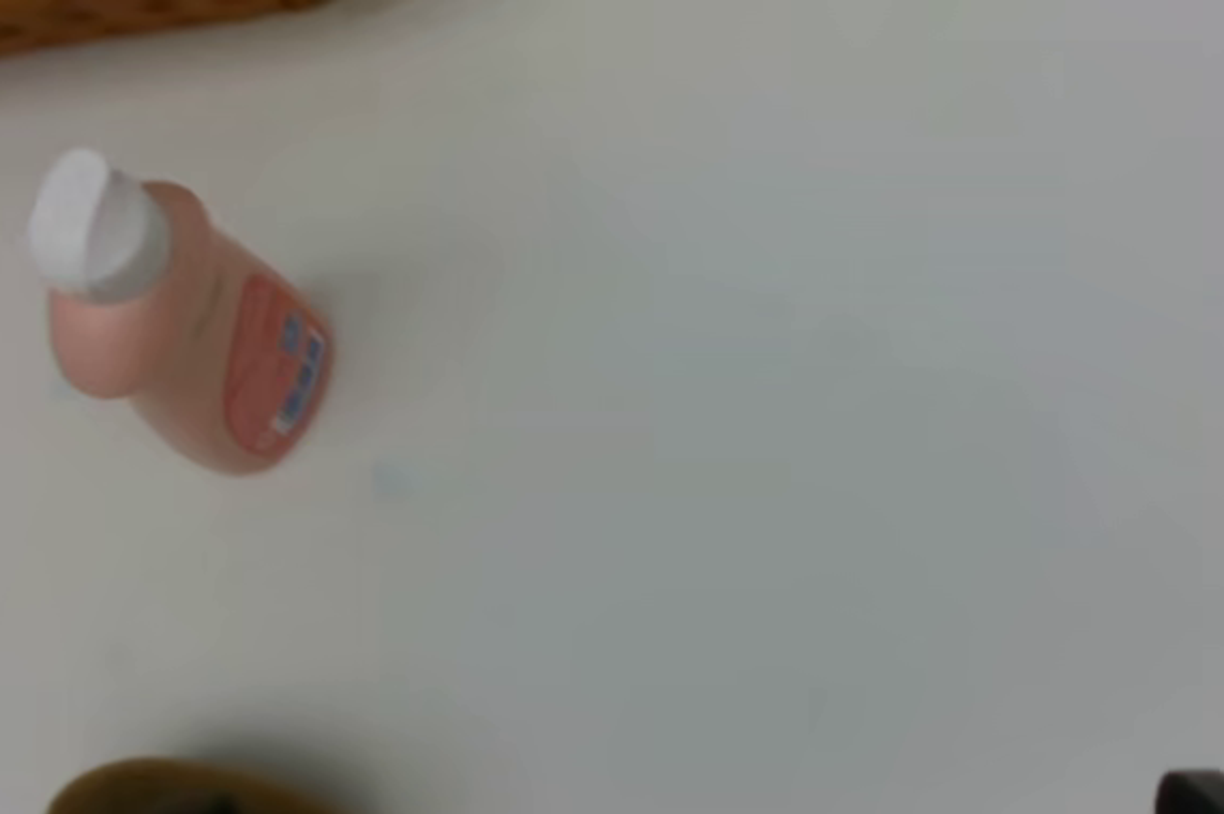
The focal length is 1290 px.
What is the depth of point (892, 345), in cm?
36.6
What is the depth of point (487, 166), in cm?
38.9
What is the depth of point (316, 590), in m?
0.362
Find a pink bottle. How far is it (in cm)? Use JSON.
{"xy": [170, 320], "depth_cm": 29.5}
